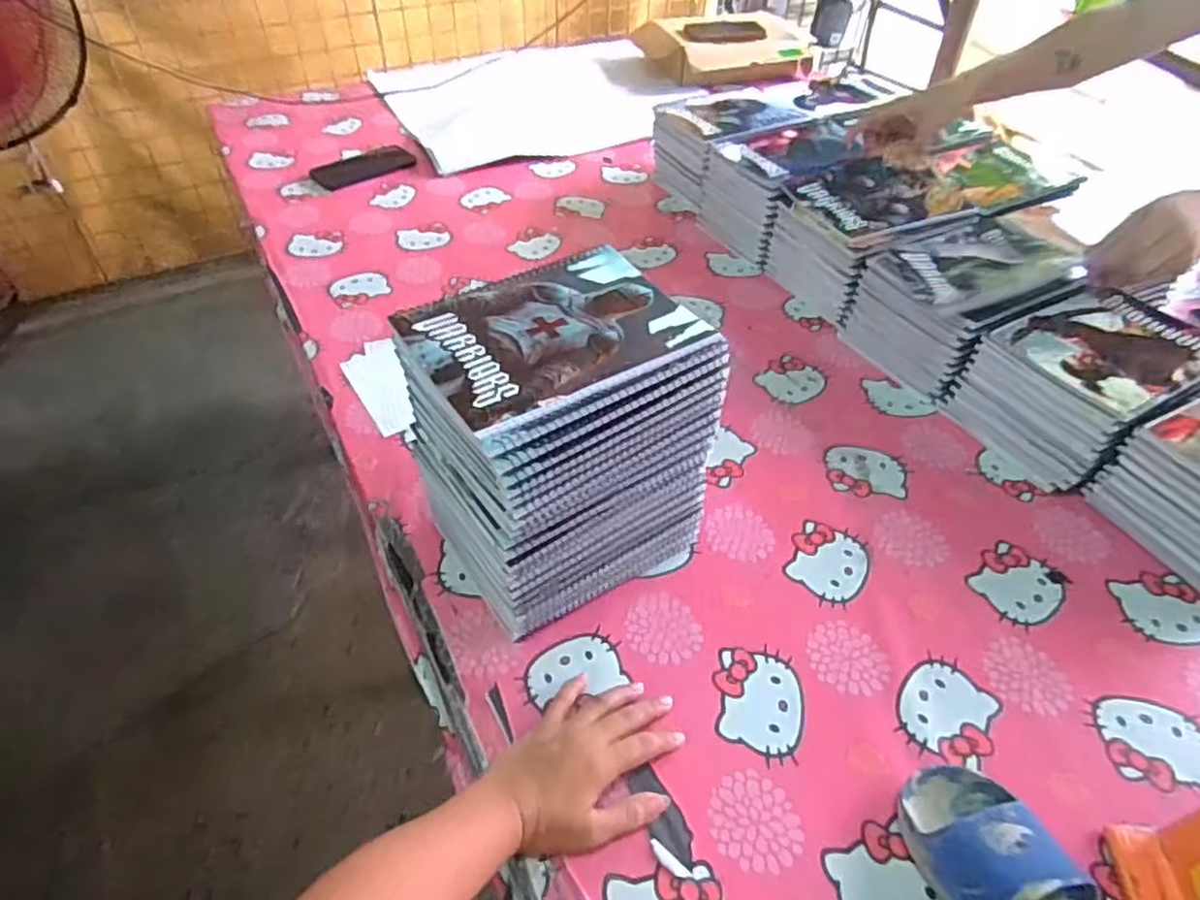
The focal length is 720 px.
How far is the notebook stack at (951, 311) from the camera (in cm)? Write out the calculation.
Endpoints: (871, 364), (1047, 217)
True size ≈ 27.2 cm
Size in the image = √((1047 - 871)² + (364 - 217)²) = 229 px
Distance from the camera = focal length · true size / size in the image = 720 · 27.2 / 229 = 85.5 cm
